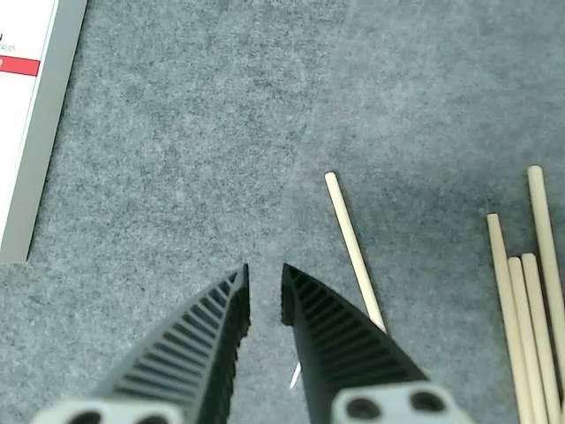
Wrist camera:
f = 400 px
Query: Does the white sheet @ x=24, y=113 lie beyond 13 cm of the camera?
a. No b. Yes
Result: b
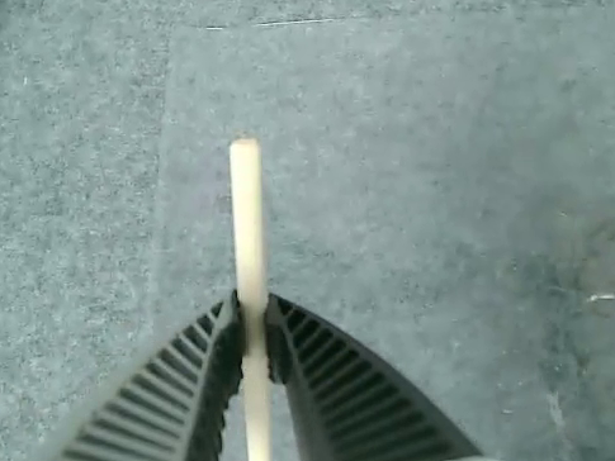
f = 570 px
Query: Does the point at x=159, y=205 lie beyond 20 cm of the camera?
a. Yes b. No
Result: a
